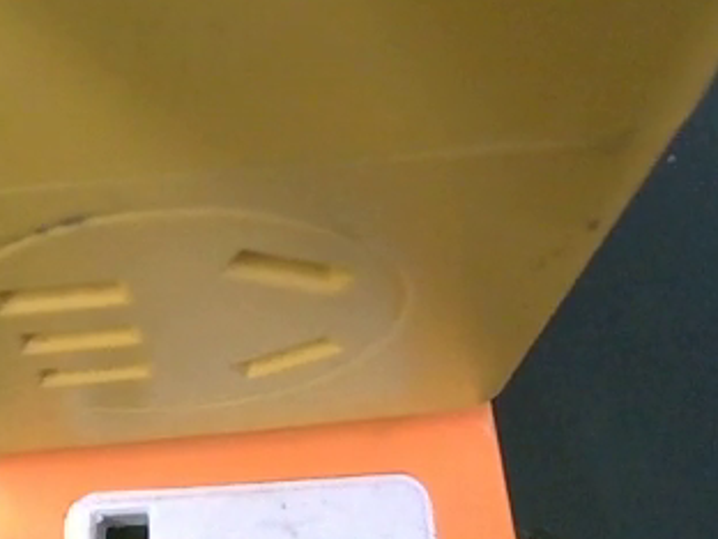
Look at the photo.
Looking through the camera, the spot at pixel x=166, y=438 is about 8.7 cm away.
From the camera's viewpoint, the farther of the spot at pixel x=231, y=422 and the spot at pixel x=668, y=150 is the spot at pixel x=668, y=150.
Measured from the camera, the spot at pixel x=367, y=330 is 7.1 cm away.
